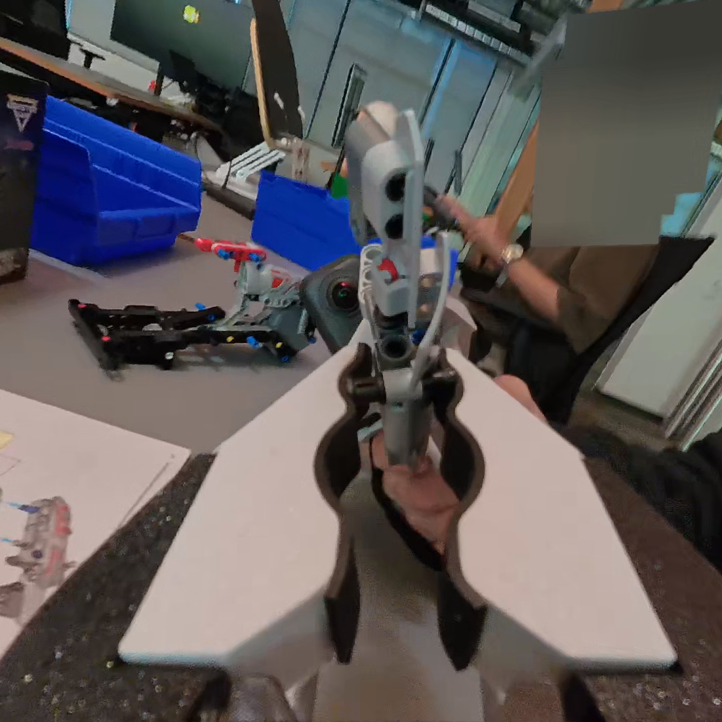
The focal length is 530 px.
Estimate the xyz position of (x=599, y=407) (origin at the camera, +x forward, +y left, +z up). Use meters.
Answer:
(3.832, -1.831, -0.399)

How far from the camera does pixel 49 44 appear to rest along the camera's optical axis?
4.077 metres

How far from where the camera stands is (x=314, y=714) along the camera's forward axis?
18.2 centimetres

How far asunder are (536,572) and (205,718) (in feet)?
0.149

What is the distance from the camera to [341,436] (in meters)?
0.101

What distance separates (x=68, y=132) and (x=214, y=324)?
0.395 m

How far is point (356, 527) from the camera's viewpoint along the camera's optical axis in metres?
0.293

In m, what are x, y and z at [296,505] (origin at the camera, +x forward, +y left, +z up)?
(0.084, 0.010, -0.024)

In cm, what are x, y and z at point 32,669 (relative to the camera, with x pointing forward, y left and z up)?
(6.2, 3.8, -3.7)

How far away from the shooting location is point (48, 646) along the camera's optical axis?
0.211 ft

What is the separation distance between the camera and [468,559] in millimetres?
73

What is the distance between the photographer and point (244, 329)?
16.97 inches

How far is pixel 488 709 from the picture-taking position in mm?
206

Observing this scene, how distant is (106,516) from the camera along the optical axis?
23.9 cm
